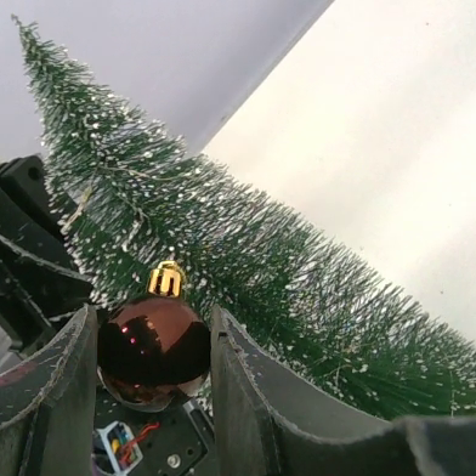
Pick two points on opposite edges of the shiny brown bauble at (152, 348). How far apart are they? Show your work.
True size ≈ 3.3 cm
Edge pixels: (130, 300), (176, 402)
Apparent size = √((176 − 130)² + (402 − 300)²) = 112 px
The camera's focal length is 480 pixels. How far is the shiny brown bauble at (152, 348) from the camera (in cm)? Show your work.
Depth = focal length × true size ÷ apparent size = 480 × 3.3 ÷ 112 = 14.1 cm
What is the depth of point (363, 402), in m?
0.213
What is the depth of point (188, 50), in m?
0.671
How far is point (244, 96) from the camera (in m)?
0.721
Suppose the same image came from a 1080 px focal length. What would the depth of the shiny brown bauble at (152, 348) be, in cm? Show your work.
Depth = focal length × true size ÷ apparent size = 1080 × 3.3 ÷ 112 = 31.8 cm
